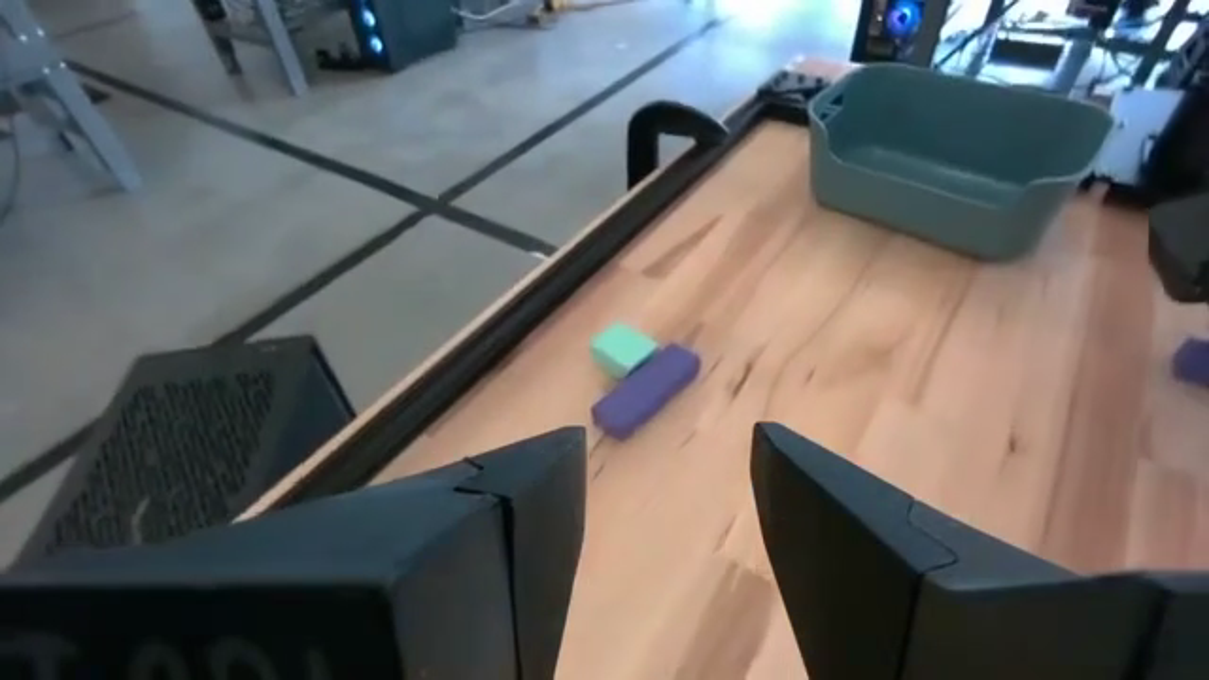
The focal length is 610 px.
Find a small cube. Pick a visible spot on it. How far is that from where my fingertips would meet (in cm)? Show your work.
Where the fingertips would meet: at (667, 453), depth: about 11.0 cm
Small cube: at (665, 374), depth: about 38.1 cm
Forward = object depth - fingertip depth = 38.1 - 11.0 = 27.1 cm
Right of the fingertips: about 2.4 cm
Down from the fingertips: about -0.1 cm
Straight-line distance = sqrt(forward^2 + right^2 + down^2) = sqrt(27.1^2 + 2.4^2 + (-0.1)^2) = 27.2 cm
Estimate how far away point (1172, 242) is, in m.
0.303
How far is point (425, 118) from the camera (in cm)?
268.8
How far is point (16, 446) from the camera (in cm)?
148.7
